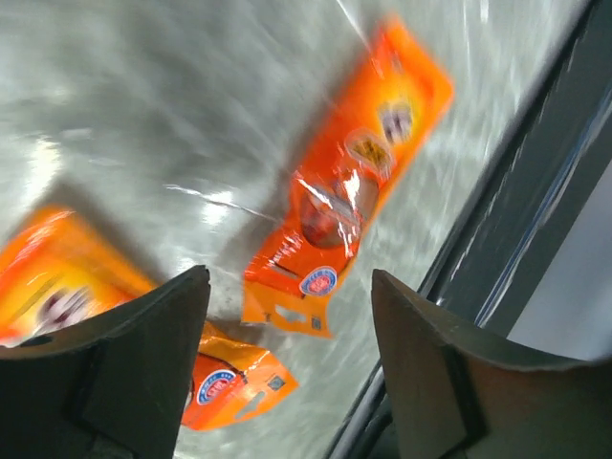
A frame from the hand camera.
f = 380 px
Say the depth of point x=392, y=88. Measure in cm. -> Approx. 20.6 centimeters
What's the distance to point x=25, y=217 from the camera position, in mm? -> Approx. 176 millimeters
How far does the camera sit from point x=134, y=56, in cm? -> Approx. 17.0 centimeters
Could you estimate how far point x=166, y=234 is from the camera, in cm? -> Approx. 20.7 centimeters
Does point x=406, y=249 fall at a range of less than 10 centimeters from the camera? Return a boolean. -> False
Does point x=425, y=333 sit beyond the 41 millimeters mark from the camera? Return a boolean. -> True
